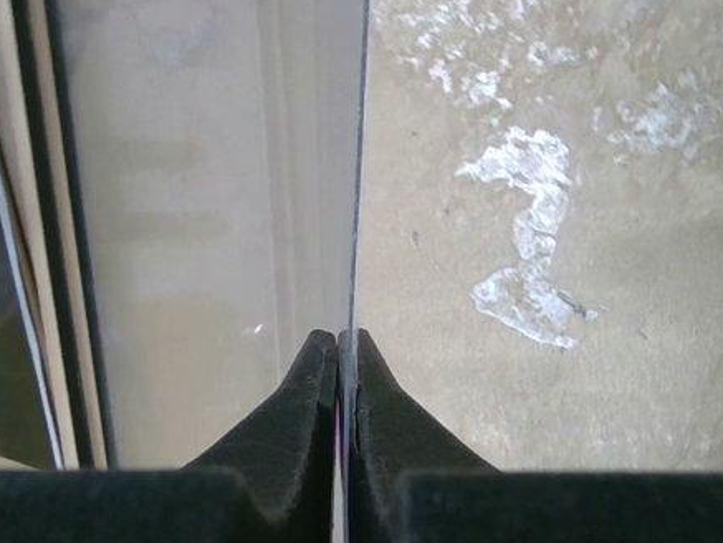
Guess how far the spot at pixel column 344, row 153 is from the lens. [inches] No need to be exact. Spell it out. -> nine inches
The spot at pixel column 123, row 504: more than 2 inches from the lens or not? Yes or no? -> no
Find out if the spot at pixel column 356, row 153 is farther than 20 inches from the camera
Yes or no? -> no
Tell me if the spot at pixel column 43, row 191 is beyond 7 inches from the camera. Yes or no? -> yes
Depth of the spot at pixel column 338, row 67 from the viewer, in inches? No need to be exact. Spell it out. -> nine inches
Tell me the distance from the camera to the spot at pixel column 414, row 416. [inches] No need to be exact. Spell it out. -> four inches
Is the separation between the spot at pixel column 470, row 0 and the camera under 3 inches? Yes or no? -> no
